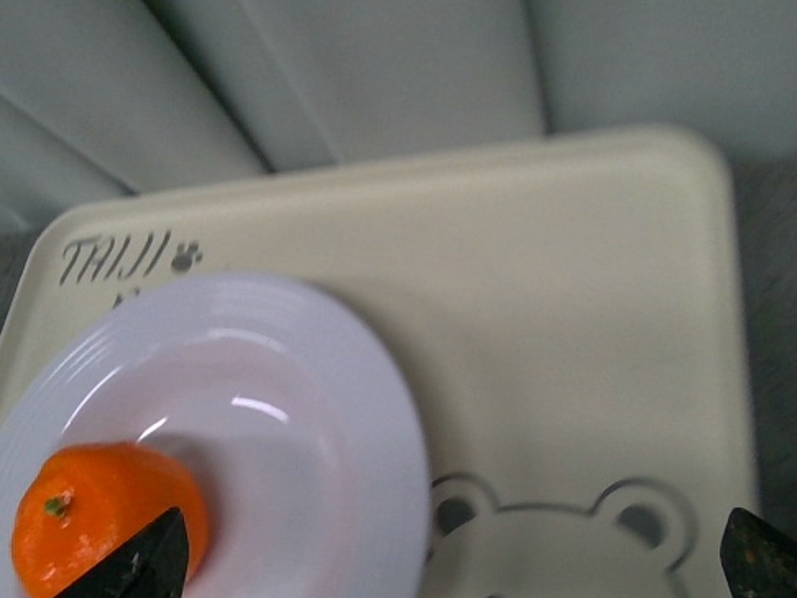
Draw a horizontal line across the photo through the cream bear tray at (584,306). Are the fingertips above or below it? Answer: below
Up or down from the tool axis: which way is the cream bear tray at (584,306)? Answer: down
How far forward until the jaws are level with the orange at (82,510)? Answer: ~11.2 centimeters
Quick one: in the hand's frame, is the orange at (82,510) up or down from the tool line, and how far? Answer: down: 9.6 centimeters
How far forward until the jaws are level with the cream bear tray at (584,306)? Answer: ~17.9 centimeters
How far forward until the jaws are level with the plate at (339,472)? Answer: ~14.9 centimeters
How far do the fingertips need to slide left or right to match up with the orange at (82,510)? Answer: left: 12.3 centimeters
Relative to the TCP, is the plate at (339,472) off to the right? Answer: no
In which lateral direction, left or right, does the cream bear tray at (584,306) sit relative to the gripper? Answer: right
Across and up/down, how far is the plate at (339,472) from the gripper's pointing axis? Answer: left: 2.9 centimeters, then down: 10.7 centimeters
